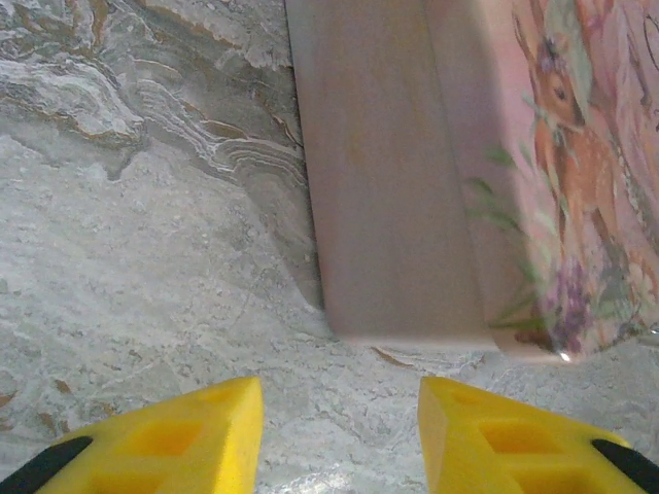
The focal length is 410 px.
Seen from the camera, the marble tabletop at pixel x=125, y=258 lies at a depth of 12.4 centimeters.
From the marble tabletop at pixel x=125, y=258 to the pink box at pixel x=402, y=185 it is 8.8 centimeters.
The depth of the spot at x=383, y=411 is 17.1 centimeters.
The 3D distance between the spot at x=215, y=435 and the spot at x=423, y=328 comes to 6.7 centimeters.
